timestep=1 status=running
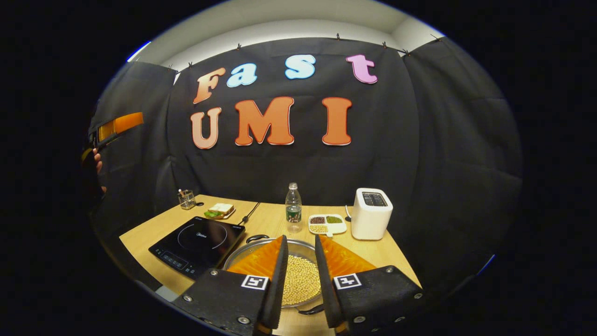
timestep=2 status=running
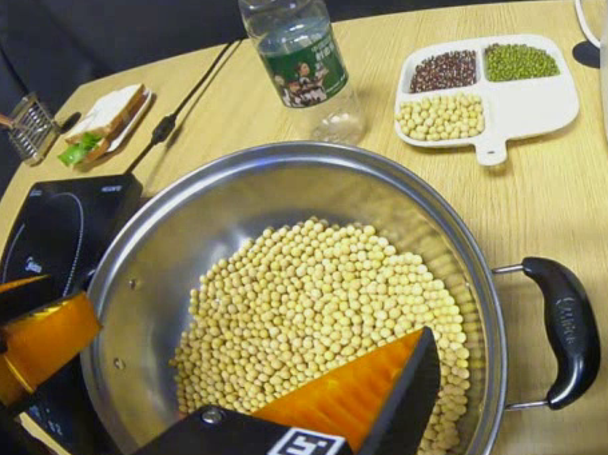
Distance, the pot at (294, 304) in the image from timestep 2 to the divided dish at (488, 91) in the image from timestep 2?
The distance from the pot at (294, 304) in the image from timestep 2 to the divided dish at (488, 91) in the image from timestep 2 is 242 mm.
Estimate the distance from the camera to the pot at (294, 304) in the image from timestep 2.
The camera's distance to the pot at (294, 304) in the image from timestep 2 comes out to 271 mm.
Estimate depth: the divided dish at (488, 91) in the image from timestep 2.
The divided dish at (488, 91) in the image from timestep 2 lies at roughly 309 mm from the camera.
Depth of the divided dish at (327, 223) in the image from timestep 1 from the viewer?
The camera is separated from the divided dish at (327, 223) in the image from timestep 1 by 580 mm.
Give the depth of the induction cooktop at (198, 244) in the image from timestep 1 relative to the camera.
Relative to the camera, the induction cooktop at (198, 244) in the image from timestep 1 sits at a depth of 338 mm.
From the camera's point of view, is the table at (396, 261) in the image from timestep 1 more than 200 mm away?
Yes.
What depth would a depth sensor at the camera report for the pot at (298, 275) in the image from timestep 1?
Seen from the camera, the pot at (298, 275) in the image from timestep 1 lies at a depth of 310 mm.
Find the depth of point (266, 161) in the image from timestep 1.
The camera depth at point (266, 161) in the image from timestep 1 is 820 mm.
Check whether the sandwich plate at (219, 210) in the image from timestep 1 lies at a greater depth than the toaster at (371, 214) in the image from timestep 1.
Yes.
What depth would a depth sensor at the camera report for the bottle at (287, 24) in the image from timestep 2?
The estimated depth of the bottle at (287, 24) in the image from timestep 2 from the camera is 271 mm.
